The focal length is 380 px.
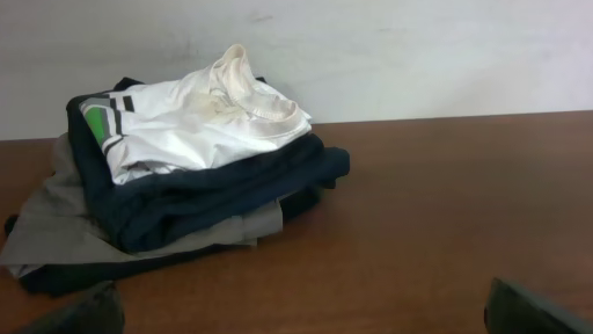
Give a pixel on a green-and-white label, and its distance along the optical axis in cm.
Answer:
(101, 123), 40.2 cm

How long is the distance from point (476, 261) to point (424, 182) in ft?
0.46

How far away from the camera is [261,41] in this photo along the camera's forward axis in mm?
577

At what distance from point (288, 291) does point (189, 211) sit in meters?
0.11

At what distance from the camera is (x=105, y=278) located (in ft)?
1.12

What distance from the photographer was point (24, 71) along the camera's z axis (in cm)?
59.2

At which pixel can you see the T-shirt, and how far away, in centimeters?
(202,125), 40.8 centimeters

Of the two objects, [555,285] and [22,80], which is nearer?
[555,285]

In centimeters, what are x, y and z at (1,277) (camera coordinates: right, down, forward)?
(-27.8, 10.5, 36.0)

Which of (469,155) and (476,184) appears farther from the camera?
(469,155)

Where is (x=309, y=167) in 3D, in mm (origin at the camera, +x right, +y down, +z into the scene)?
(14, 1, 398)

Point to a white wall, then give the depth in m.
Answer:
[400, 27], 0.566 m

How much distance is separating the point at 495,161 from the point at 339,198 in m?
0.23

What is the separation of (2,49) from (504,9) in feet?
2.49

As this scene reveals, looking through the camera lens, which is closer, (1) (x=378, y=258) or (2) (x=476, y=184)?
(1) (x=378, y=258)

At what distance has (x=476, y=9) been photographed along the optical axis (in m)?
0.55

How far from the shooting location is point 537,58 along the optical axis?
1.924ft

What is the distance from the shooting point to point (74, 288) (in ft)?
1.10

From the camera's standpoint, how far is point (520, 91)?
611 millimetres

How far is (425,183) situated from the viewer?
18.17 inches
